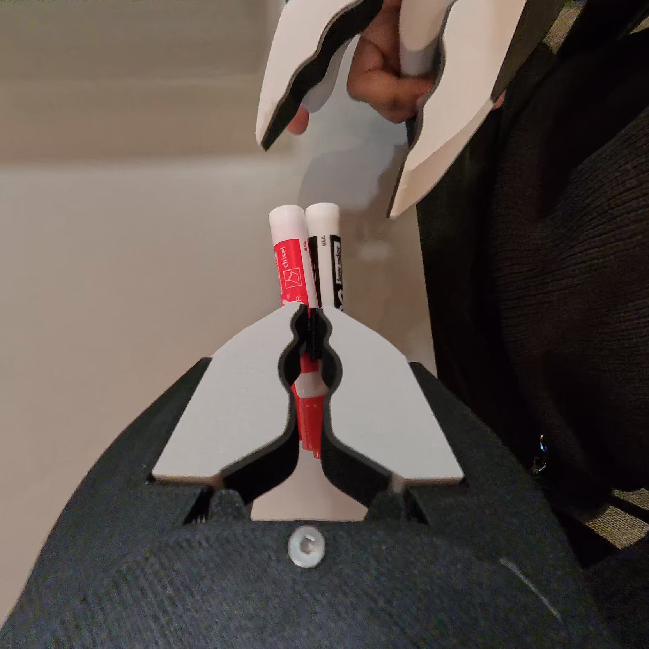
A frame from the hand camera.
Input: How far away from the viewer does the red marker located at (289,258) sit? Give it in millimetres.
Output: approximately 151 mm
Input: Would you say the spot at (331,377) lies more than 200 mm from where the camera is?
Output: no
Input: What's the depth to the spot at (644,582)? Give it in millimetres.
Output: approximately 202 mm
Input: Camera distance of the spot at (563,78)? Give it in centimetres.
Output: approximately 28.0 cm
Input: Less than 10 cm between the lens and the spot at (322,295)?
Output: no
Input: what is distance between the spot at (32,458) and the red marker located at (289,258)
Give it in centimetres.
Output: approximately 25.1 cm
